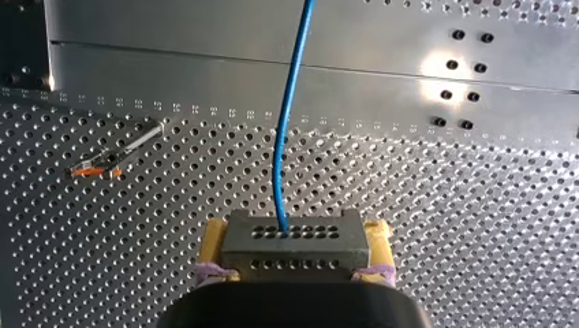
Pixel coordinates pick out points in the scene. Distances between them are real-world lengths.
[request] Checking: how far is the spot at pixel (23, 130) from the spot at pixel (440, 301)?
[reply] 20.8 inches
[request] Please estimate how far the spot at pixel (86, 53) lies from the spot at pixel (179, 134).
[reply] 4.8 inches
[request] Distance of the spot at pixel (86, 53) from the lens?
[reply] 16.7 inches
